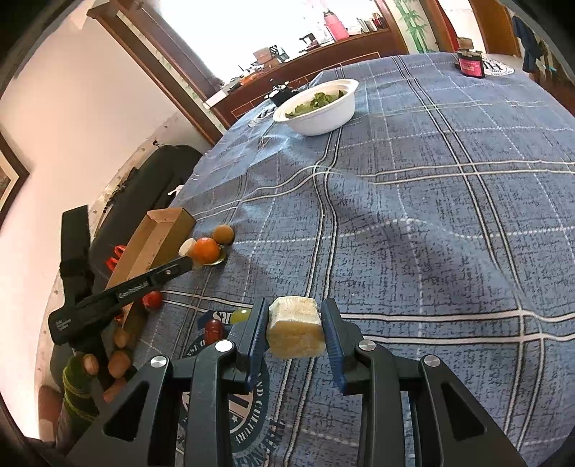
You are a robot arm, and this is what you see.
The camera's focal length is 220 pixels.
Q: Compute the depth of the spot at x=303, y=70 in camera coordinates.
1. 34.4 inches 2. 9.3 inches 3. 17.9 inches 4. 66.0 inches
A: 1.
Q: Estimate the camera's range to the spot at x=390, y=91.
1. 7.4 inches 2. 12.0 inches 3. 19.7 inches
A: 2.
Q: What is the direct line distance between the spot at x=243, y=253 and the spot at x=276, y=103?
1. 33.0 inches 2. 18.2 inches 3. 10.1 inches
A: 2.
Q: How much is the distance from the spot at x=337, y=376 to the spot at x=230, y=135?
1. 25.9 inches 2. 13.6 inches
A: 1.
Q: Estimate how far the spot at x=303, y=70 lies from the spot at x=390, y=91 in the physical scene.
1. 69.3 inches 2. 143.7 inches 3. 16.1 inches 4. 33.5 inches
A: 4.
